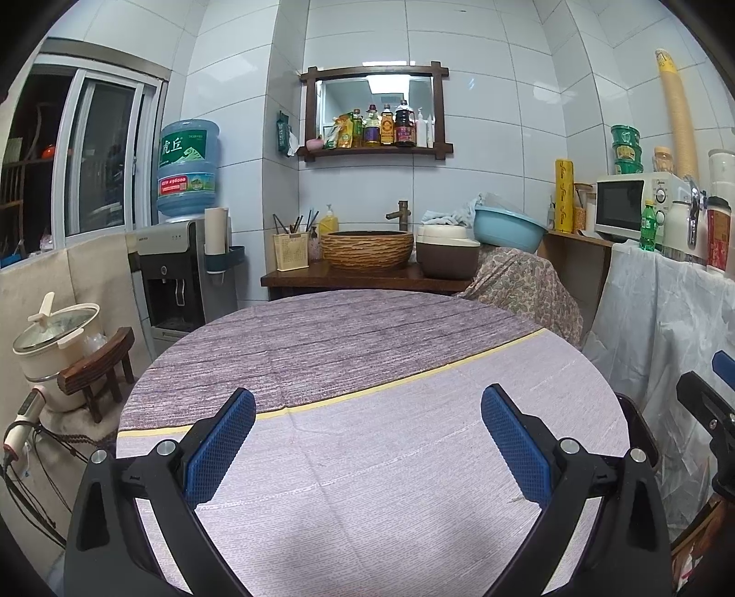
Question: Need to know the nearer one: the surface at (516, 416) or the surface at (432, 514).
Answer: The surface at (516, 416)

Question: I wonder if the surface at (165, 217) is further away from the camera than the surface at (351, 133). Write 1 for yes and 0 for no.
Answer: 0

Question: I need the actual distance from the surface at (316, 247) to the surface at (165, 217), not the on-screen one. (in cm)
Answer: Approx. 71.9 cm

Question: Let me know the depth of the surface at (316, 247). (in cm)
Answer: Approx. 129.7 cm

